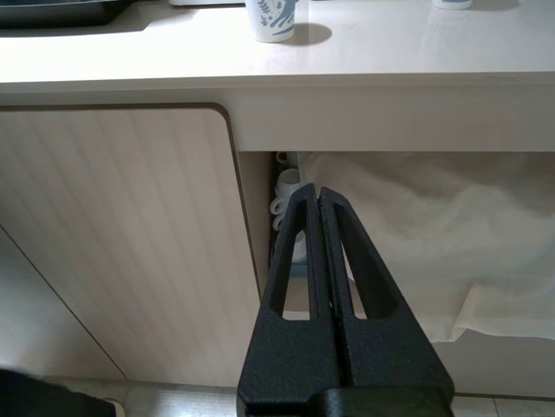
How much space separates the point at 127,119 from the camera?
1.603 feet

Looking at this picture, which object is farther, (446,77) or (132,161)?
(132,161)

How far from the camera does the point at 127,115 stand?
1.589 feet

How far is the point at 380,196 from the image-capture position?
0.746m

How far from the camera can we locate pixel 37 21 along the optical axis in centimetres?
58.7

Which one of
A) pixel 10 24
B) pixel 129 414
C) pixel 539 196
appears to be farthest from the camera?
pixel 129 414

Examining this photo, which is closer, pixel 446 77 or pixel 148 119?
pixel 446 77

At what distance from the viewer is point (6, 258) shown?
0.727 meters

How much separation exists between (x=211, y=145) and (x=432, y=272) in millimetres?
504

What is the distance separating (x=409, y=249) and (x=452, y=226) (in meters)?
0.086

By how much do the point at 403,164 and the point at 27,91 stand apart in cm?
61.3

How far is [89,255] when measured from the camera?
0.694 metres

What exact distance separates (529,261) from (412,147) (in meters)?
0.408

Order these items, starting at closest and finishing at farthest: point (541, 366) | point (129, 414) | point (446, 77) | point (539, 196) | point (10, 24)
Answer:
point (446, 77) → point (10, 24) → point (539, 196) → point (541, 366) → point (129, 414)

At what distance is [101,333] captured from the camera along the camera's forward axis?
897 millimetres

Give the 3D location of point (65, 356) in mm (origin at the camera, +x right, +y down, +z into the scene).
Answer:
(-535, 374, 1012)

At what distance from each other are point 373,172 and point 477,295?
1.018 ft

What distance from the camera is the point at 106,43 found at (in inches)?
21.19

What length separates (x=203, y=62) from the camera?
474 millimetres

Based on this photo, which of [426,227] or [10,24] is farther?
[426,227]

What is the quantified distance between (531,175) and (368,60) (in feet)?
1.507

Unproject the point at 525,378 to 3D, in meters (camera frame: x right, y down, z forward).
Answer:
(0.580, 0.397, 0.913)

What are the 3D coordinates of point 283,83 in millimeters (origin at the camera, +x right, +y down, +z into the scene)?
(7, -139, 445)
